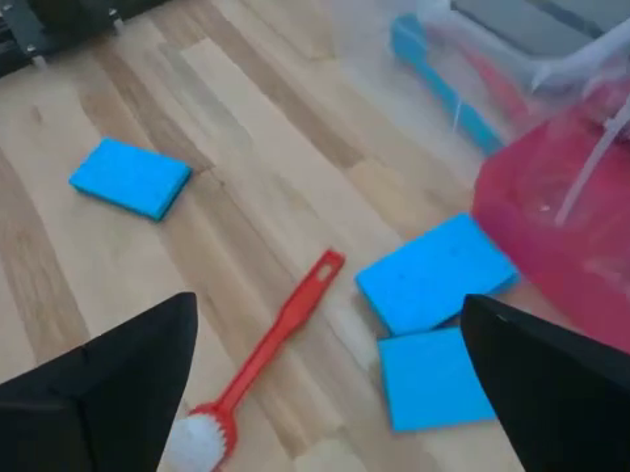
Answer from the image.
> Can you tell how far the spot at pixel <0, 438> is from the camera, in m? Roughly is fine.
About 0.04m.
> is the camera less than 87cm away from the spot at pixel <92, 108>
Yep.
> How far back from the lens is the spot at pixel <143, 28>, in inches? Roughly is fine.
Somewhere near 21in.
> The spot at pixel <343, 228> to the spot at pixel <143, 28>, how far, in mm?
Estimated: 395mm.
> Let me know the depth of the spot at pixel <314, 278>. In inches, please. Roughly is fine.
Looks like 14in.
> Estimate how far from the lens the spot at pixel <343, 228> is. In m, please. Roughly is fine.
It's about 0.38m away.
